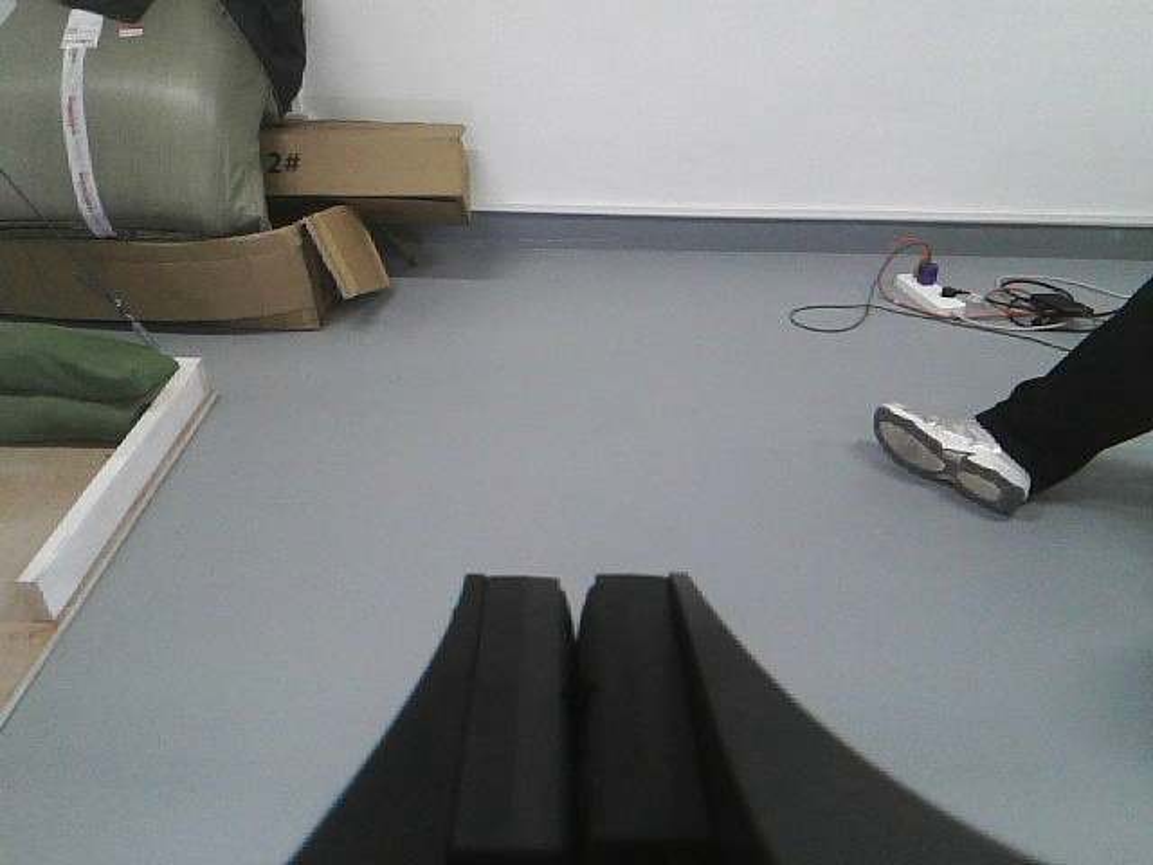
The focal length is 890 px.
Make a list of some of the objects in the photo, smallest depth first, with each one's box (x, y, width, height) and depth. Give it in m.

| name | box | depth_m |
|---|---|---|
| black fabric | [976, 279, 177, 215] | 1.496 |
| wooden tray | [0, 359, 214, 367] | 1.531 |
| white sneaker | [874, 404, 156, 111] | 1.596 |
| green fabric bag | [0, 323, 178, 122] | 1.646 |
| large green sack | [0, 395, 146, 52] | 1.661 |
| large green sack | [0, 0, 274, 240] | 1.925 |
| brown cardboard box | [0, 207, 389, 123] | 2.069 |
| black fabric | [61, 0, 245, 112] | 2.148 |
| brown cardboard box | [261, 121, 209, 104] | 2.226 |
| black power adapter | [1029, 292, 66, 32] | 2.299 |
| white power strip | [892, 274, 74, 41] | 2.392 |

